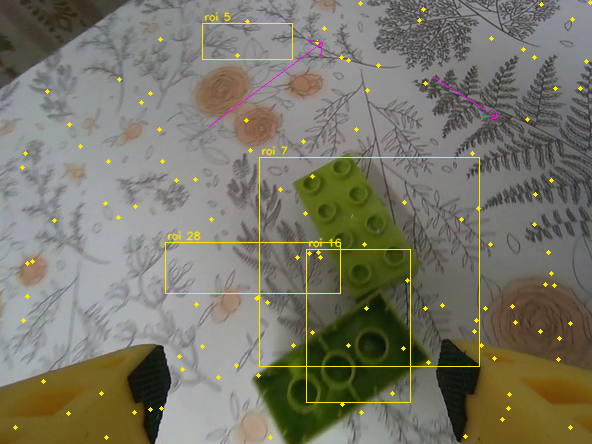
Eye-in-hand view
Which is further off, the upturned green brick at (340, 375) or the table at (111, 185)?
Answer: the table
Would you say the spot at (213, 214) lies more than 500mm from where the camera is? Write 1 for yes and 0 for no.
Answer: 0
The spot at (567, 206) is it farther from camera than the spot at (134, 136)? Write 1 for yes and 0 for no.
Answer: 0
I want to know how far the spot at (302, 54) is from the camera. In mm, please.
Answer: about 230mm
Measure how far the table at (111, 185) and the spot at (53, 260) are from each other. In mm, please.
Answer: about 57mm
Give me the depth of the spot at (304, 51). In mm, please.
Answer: about 230mm
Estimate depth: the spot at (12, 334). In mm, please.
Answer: about 208mm
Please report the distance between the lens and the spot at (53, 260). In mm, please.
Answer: about 220mm
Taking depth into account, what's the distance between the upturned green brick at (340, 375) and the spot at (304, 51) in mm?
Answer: about 191mm
